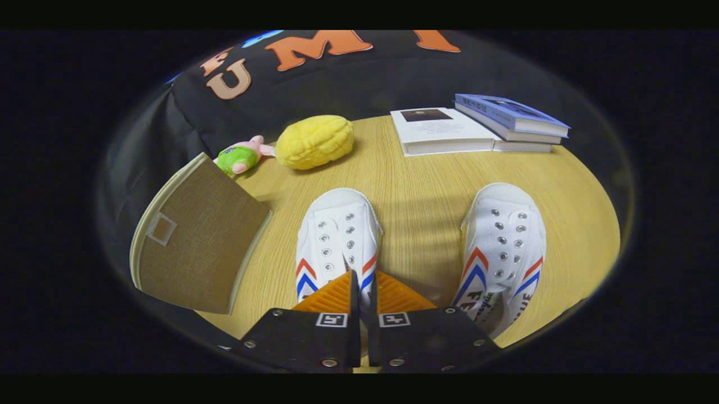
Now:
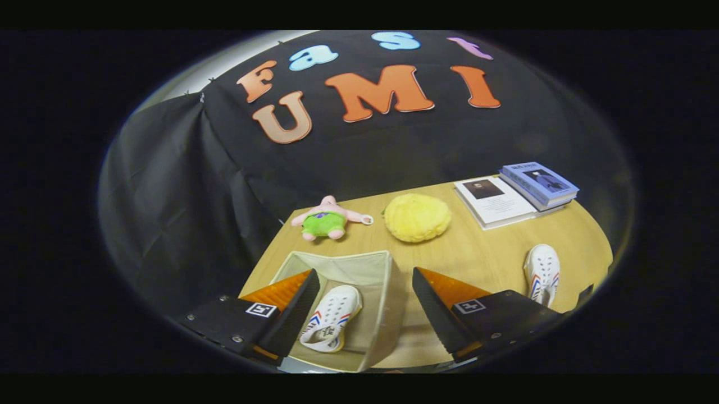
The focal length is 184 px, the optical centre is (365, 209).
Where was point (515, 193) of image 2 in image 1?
[469, 119]
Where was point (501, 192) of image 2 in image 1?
[448, 117]
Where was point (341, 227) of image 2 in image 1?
[246, 161]
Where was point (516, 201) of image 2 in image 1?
[467, 125]
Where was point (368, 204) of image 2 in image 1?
hidden
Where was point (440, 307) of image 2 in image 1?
on the gripper
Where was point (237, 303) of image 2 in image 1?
on the gripper
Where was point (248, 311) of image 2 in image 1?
on the gripper
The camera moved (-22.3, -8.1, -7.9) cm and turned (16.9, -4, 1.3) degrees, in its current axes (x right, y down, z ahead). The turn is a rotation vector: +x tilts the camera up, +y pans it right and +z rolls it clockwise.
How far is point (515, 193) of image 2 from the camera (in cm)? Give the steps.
Same point in image 1: (469, 119)
Lens distortion: too large to triangulate
Depth by eye ≈ 42.2 cm
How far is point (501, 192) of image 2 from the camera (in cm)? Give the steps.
Same point in image 1: (448, 117)
Lens distortion: too large to triangulate
Depth by eye ≈ 45.3 cm
